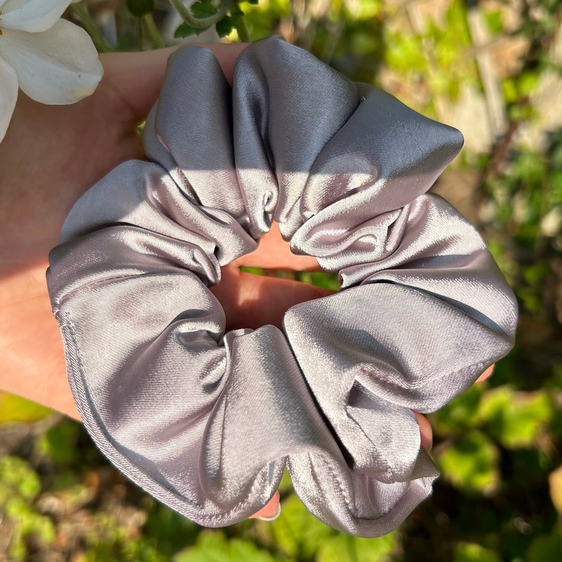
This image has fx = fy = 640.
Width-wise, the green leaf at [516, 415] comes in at 3 centimetres.
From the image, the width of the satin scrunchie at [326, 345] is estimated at 12 centimetres.
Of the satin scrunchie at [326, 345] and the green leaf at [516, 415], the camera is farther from the green leaf.
